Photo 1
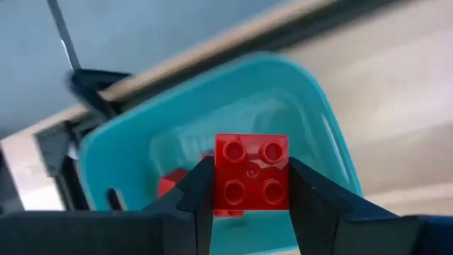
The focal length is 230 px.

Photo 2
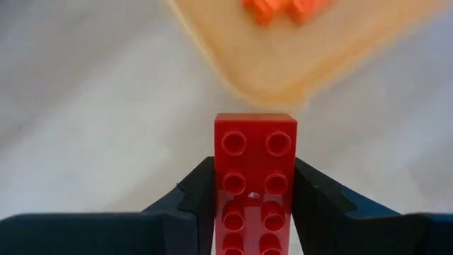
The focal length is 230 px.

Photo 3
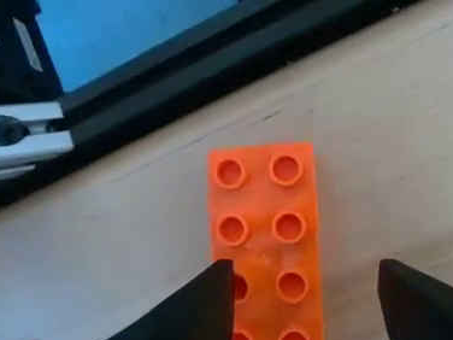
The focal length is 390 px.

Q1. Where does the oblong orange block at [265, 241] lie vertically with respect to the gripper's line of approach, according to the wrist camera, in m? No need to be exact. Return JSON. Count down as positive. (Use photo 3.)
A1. {"down_m": -0.01}

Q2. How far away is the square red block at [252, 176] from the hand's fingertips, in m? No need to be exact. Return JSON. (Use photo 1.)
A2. {"result_m": 0.02}

